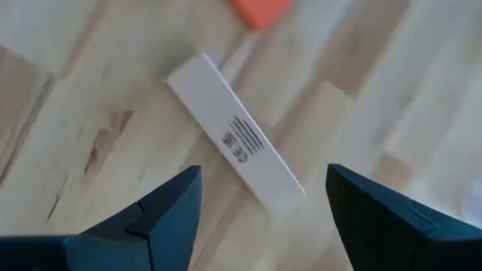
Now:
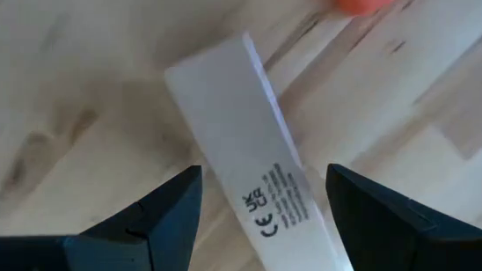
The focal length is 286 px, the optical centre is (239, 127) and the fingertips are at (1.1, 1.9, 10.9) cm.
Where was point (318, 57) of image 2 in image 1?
[248, 58]
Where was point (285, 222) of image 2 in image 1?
[250, 151]
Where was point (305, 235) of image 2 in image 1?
[266, 160]
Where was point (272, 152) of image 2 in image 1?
[231, 110]
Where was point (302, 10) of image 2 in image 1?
[230, 32]
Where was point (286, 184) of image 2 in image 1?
[244, 127]
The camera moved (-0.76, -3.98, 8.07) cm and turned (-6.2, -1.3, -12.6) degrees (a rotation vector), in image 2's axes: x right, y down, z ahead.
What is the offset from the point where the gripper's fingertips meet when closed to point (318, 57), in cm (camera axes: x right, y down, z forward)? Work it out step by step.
Same point in image 1: (248, 58)
Lens distortion: small
With the camera's turn undone = (248, 58) rotated by (6.2, 1.3, 12.6) degrees = (274, 29)
Shift in x = 274 - 318 = -44 px
Pixels from centre = 274 - 239 = 35 px
Depth = (focal length * move right - pixels from centre * move ahead) / shift = (286 * (-0.76) - 35 * 8.07) / (-44) = (-217.36 - 282.45) / (-44) = -499.81 / (-44) = 11.4 cm
Right of the camera = (x - centre x) * depth / focal length = (318 - 239) * 11.4 / 286 = 3.1 cm
Down from the camera = (y - centre y) * depth / focal length = (57 - 127) * 11.4 / 286 = -2.8 cm
Offset = (right, down, depth) - fingertips = (3.1, -2.8, 11.4) - (1.1, 1.9, 10.9) = (2.0, -4.7, 0.5) cm
Would the fingertips close on that exact spot? no
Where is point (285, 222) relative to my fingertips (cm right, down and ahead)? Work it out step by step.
Same point in image 1: (250, 151)
Lens distortion: small
With the camera's turn undone = (250, 151) rotated by (6.2, 1.3, 12.6) degrees = (254, 123)
Shift in y = 123 - 222 = -99 px
Pixels from centre = 123 - 127 = -4 px
Depth = (focal length * move down - pixels from centre * move ahead) / shift = (286 * (-3.98) - (-4) * 8.07) / (-99) = (-1138.28 - (-32.28)) / (-99) = -1106 / (-99) = 11.2 cm
Right of the camera = (x - centre x) * depth / focal length = (285 - 239) * 11.2 / 286 = 1.8 cm
Down from the camera = (y - centre y) * depth / focal length = (222 - 127) * 11.2 / 286 = 3.7 cm
Offset = (right, down, depth) - fingertips = (1.8, 3.7, 11.2) - (1.1, 1.9, 10.9) = (0.7, 1.8, 0.3) cm
Would the fingertips close on that exact spot? no
